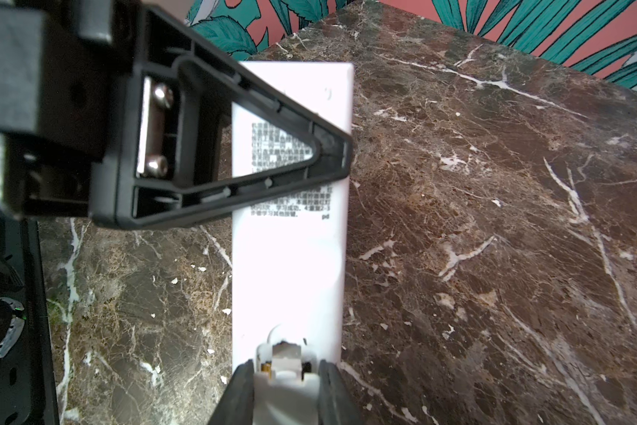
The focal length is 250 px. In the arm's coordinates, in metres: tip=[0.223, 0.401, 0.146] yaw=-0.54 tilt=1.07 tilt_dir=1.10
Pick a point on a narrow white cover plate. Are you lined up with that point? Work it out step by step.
Narrow white cover plate: at (284, 406)
Where the gripper would land if lowered vertically: (281, 377)
Error right in the picture: about 0.001 m
Error up in the picture: about -0.009 m
Picture right, in the arm's axes = (cos(yaw), sin(yaw)) = (cos(-0.54), sin(-0.54)) = (0.858, -0.514)
Picture up, in the arm's axes = (-sin(yaw), cos(yaw)) = (0.514, 0.858)
Move = error right * picture right + error up * picture up = 0.001 * (0.858, -0.514) + (-0.009) * (0.514, 0.858) = (-0.004, -0.008) m
New position = tip + move = (0.223, 0.401) + (-0.004, -0.008) = (0.219, 0.393) m
Length of the move = sqrt((-0.004)^2 + (-0.008)^2) = 0.009 m
Lined up (within 0.02 m)? 0.009 < 0.02, so yes
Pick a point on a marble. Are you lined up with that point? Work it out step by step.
Marble: at (199, 269)
Where the gripper would land if lowered vertically: (281, 377)
Error right in the picture: about -0.107 m
Error up in the picture: about 0.112 m
Picture right, in the arm's axes = (cos(yaw), sin(yaw)) = (cos(-0.54), sin(-0.54)) = (0.858, -0.514)
Picture up, in the arm's axes = (-sin(yaw), cos(yaw)) = (0.514, 0.858)
Move = error right * picture right + error up * picture up = -0.107 * (0.858, -0.514) + 0.112 * (0.514, 0.858) = (-0.034, 0.151) m
New position = tip + move = (0.223, 0.401) + (-0.034, 0.151) = (0.189, 0.552) m
Length of the move = sqrt((-0.034)^2 + 0.151^2) = 0.155 m
Lined up (within 0.02 m)? 0.155 >= 0.02, so no
